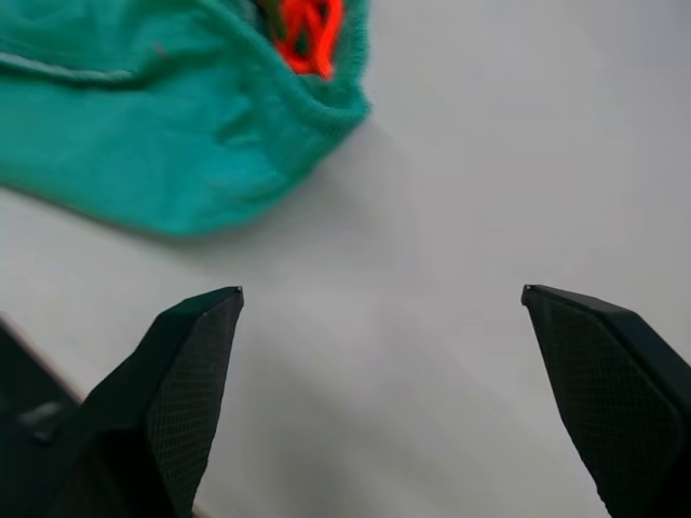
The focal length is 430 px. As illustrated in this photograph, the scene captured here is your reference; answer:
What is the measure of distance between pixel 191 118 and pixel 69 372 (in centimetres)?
9.5

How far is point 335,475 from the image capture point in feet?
0.444

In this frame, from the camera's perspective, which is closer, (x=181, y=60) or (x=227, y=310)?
(x=227, y=310)

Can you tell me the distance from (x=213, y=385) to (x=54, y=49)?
14.6cm

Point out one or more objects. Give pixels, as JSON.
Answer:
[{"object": "orange drawstring", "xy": [308, 32]}]

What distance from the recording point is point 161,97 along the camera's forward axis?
0.157 m

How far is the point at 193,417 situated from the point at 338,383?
0.255 ft

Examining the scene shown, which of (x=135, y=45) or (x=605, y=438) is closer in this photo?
(x=605, y=438)

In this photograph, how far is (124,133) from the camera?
0.152m

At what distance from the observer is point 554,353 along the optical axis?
8.9 cm

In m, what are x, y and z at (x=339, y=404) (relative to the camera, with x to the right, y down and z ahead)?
(-0.001, 0.049, 0.142)

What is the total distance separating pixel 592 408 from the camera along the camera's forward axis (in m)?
0.075

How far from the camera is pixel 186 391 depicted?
6.9 cm

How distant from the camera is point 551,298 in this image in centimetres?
9.1

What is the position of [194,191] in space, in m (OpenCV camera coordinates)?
(-0.052, -0.023, 0.149)

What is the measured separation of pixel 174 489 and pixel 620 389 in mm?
72

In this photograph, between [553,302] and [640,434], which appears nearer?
[640,434]

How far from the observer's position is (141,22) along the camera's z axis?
15.3 centimetres
